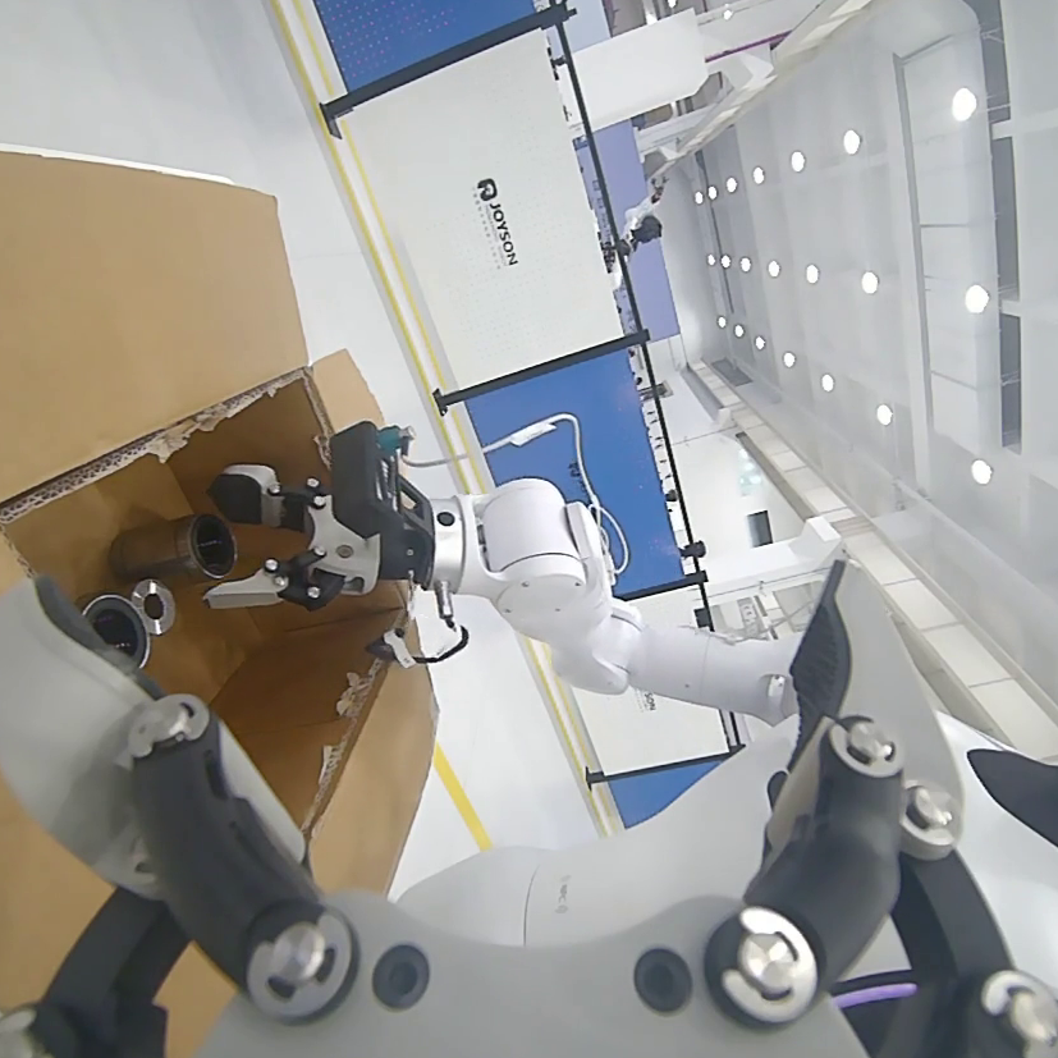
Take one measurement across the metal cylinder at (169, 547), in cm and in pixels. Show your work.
Actual size ≈ 8.4 cm
Edge pixels: (111, 547), (236, 547)
Size in pixels = 236 - 111 = 125 px
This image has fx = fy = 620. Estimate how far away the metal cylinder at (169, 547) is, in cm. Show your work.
Distance = focal length * actual size / size in pixels = 620 * 8.4 / 125 = 41.7 cm
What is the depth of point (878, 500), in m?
7.060
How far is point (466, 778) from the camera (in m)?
2.505
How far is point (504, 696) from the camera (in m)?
3.190
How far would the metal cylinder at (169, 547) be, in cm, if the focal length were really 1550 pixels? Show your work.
Distance = focal length * actual size / size in pixels = 1550 * 8.4 / 125 = 104.2 cm
